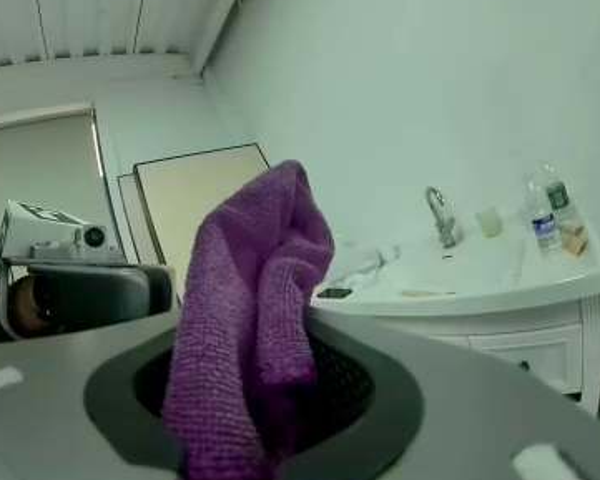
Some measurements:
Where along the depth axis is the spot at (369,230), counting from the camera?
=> 54.4 inches
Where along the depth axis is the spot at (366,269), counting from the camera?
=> 46.2 inches
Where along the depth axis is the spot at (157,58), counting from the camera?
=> 67.8 inches
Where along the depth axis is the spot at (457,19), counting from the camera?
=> 26.7 inches
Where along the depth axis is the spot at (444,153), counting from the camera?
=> 37.9 inches
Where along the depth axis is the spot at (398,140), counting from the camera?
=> 42.7 inches
